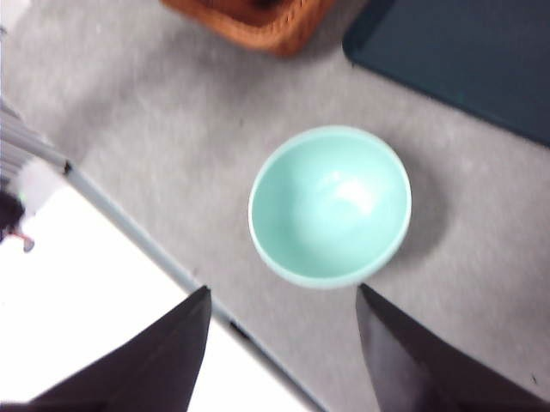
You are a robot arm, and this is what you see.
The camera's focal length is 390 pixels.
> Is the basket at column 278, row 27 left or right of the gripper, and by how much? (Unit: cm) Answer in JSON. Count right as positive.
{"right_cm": -0.4}
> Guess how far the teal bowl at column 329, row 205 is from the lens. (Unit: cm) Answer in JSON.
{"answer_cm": 33.5}
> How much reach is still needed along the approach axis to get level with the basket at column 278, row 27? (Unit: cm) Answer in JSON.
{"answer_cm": 26.4}
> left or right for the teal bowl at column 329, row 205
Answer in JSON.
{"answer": "right"}
